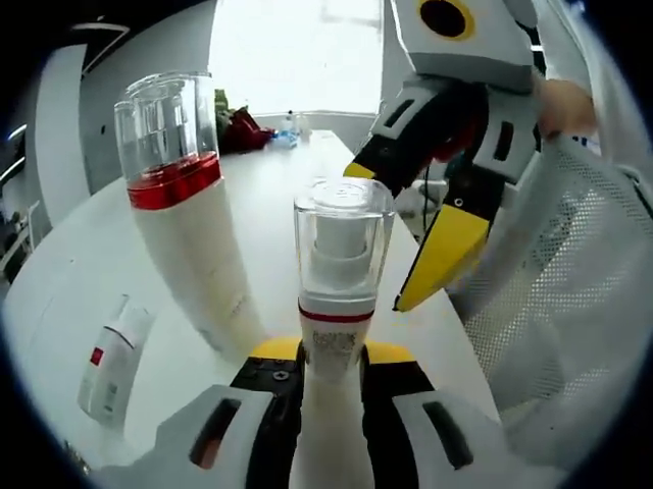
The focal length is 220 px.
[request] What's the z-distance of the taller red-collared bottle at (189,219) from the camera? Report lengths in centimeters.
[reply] 6.6 centimetres.
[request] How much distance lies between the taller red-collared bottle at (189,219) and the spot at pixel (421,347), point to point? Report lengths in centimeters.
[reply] 16.8 centimetres.
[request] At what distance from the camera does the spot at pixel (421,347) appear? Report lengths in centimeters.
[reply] 14.1 centimetres.
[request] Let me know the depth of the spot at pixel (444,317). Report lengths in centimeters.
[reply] 16.4 centimetres.
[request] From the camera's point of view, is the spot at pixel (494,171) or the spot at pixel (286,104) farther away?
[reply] The spot at pixel (286,104).
